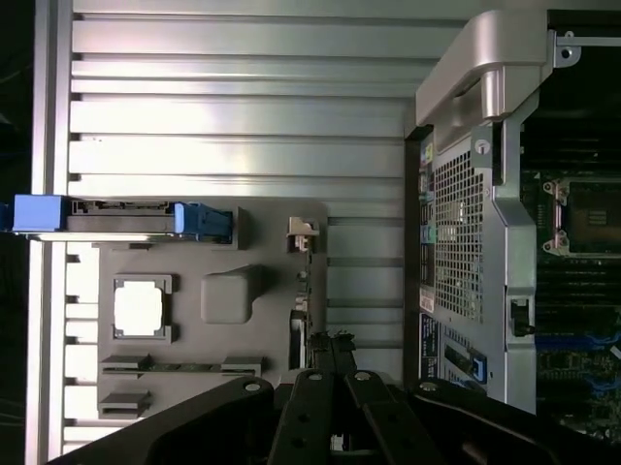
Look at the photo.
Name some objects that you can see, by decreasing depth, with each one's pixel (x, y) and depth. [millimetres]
- gray fixture board: [266, 334], 366 mm
- square silver processor: [138, 306], 349 mm
- silver metal computer case: [518, 172], 220 mm
- blue and black bracket: [34, 216], 212 mm

